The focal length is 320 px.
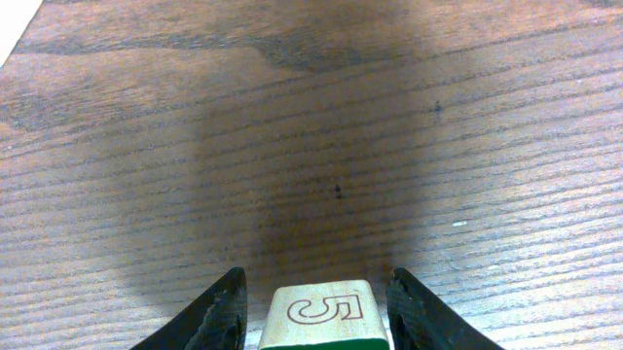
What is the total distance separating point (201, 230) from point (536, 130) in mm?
106

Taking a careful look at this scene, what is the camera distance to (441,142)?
3.70 inches

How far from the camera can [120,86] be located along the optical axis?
0.307 ft

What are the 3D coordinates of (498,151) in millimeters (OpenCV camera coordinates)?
(55, -7, 94)

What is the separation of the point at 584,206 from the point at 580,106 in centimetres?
3.0

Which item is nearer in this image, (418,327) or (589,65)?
(418,327)

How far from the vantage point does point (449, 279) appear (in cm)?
9.8

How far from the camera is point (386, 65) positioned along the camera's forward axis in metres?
0.092

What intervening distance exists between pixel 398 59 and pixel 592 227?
7.9 cm

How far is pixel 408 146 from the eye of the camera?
94 millimetres

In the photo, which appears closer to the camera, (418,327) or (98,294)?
(418,327)

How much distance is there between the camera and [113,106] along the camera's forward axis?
0.094 m

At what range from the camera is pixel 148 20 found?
0.092 meters

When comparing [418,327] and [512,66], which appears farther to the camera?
[512,66]

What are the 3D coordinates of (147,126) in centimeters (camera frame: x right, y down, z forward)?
(-5.0, -1.5, 9.5)

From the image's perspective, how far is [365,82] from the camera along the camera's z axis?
93 millimetres

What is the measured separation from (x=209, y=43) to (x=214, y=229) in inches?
2.20

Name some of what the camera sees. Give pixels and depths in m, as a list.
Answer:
- wooden cube (321,313): 0.080 m
